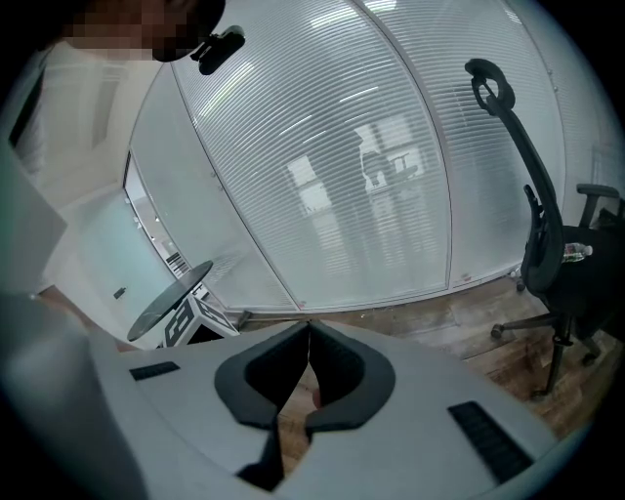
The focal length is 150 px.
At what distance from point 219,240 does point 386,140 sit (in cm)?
120.7

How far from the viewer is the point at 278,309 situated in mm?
1245

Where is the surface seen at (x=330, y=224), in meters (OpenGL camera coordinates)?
(0.092, 0.120, -0.746)

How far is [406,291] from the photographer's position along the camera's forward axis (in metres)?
0.83

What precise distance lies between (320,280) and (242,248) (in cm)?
58.9

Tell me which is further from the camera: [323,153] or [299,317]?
[299,317]

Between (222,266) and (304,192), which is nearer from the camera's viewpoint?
(304,192)

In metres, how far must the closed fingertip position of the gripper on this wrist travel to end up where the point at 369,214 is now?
0.66

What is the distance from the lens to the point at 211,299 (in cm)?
202.6

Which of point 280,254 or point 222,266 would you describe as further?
point 222,266

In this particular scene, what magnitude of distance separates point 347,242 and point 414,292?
563mm

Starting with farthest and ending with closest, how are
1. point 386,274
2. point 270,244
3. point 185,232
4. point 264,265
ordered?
point 185,232 > point 264,265 > point 270,244 > point 386,274

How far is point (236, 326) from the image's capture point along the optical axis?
1.28 metres

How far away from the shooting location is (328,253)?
0.84 meters

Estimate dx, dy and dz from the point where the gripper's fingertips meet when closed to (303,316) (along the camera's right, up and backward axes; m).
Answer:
(-0.069, -0.512, -1.027)

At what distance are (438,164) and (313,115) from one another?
22.68 inches

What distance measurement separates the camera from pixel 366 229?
2.327 feet

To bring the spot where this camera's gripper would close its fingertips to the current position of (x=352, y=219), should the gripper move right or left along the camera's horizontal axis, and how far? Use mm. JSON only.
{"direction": "right", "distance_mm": 201}

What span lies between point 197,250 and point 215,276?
31.0 cm

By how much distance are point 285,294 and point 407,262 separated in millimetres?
865

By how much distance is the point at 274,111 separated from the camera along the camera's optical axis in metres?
0.53

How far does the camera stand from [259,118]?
55.6 cm

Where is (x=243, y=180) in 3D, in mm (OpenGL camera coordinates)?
(-384, 376, -738)

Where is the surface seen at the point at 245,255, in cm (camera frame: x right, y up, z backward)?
(-48.6, -5.7, -101.6)

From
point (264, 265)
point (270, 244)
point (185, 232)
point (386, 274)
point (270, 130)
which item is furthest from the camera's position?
point (185, 232)

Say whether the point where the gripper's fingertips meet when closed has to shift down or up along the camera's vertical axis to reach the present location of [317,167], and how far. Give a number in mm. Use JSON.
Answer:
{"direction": "up", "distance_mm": 418}

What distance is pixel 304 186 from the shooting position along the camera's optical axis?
683 mm
